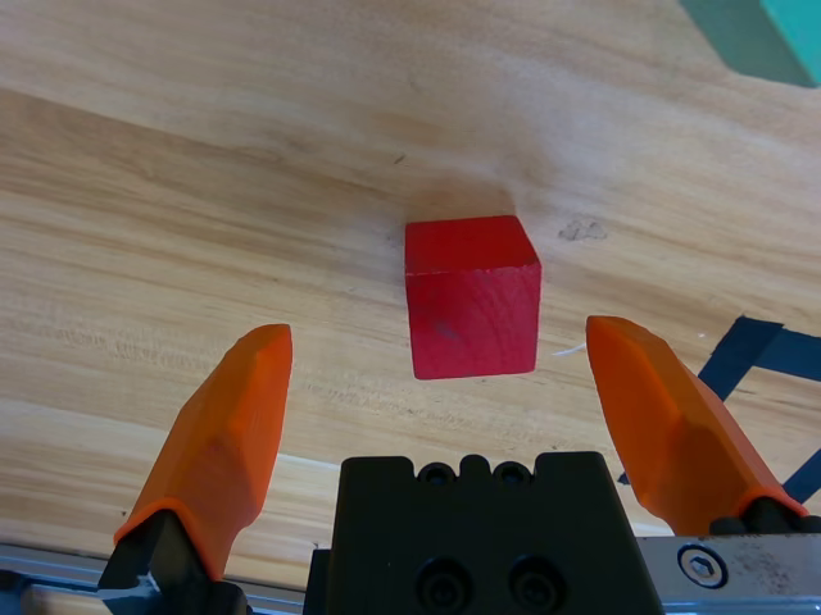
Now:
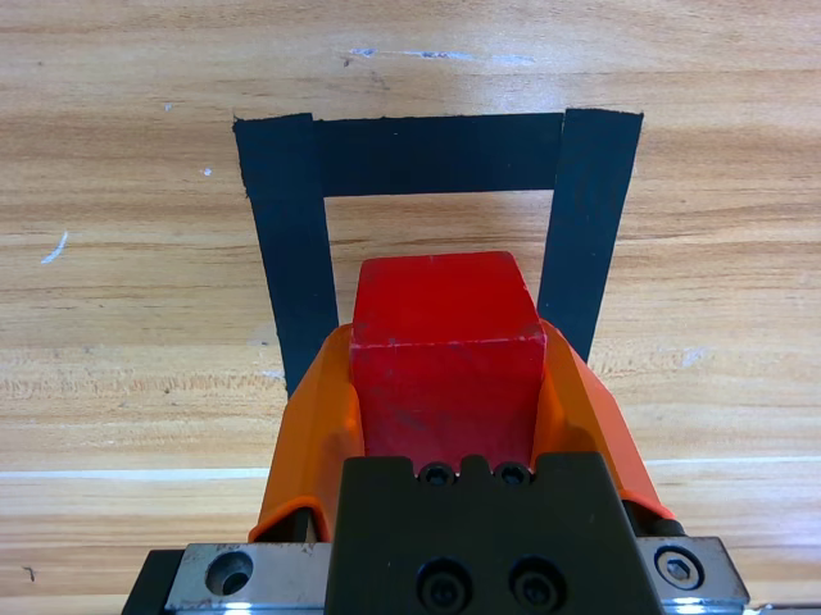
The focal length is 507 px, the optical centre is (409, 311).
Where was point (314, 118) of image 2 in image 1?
[782, 327]
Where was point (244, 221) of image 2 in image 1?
[698, 365]
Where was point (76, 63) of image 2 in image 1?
[683, 264]
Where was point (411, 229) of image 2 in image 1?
[783, 394]
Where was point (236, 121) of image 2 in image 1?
[741, 316]
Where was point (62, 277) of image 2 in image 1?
[557, 365]
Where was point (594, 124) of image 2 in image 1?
out of view
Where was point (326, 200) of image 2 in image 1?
[751, 367]
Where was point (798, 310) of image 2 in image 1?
out of view
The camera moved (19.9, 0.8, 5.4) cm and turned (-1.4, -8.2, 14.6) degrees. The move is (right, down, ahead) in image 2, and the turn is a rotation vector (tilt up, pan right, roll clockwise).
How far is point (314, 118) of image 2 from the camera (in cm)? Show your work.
Match in image 1: (782, 327)
Lens distortion: small
Corrected for the turn = (782, 327) rotated by (1.4, 8.2, -14.6) degrees = (897, 199)
Parallax in x = 897 - 314 = 583 px
Pixels from centre = 897 - 409 = 488 px
Depth = (focal length * move right - pixels from centre * move ahead) / parallax = (507 * 19.9 - 488 * 5.4) / 583 = (10089.3 - 2635.2) / 583 = 7454.1 / 583 = 12.8 cm
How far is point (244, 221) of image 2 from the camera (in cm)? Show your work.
Match in image 1: (698, 365)
Lens distortion: small
Corrected for the turn = (698, 365) rotated by (1.4, 8.2, -14.6) degrees = (806, 266)
Parallax in x = 806 - 244 = 562 px
Pixels from centre = 806 - 409 = 397 px
Depth = (focal length * move right - pixels from centre * move ahead) / parallax = (507 * 19.9 - 397 * 5.4) / 562 = (10089.3 - 2143.8) / 562 = 7945.5 / 562 = 14.1 cm
